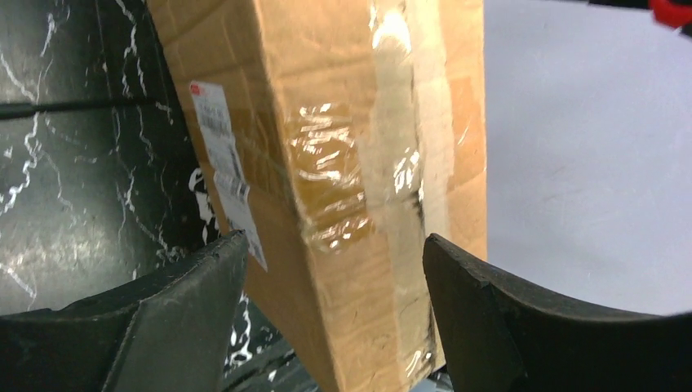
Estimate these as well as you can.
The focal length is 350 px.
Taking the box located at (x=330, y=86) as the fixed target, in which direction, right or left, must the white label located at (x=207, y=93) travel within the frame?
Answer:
right
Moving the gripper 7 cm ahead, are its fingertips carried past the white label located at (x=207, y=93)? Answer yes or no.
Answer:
no
